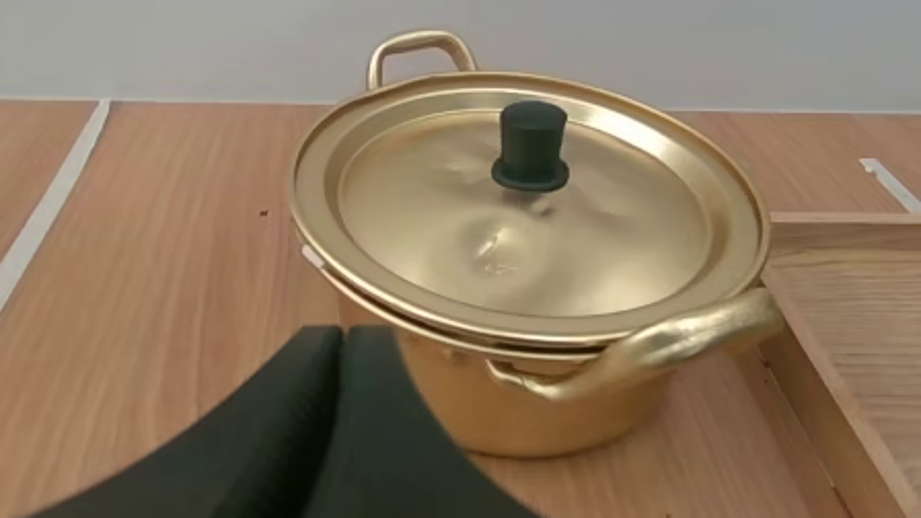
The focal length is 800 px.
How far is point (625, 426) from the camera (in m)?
0.28
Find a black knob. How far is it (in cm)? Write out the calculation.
Position in the image: (533, 142)
Edges: (527, 190), (535, 100)
Size in pixels = sqrt((535 - 527)^2 + (190 - 100)^2) = 90 px
Real size: about 3.2 cm
Depth = focal length * real size / size in pixels = 800 * 3.2 / 90 = 28.4 cm
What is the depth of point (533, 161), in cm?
27.7
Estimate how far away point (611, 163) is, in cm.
30.9
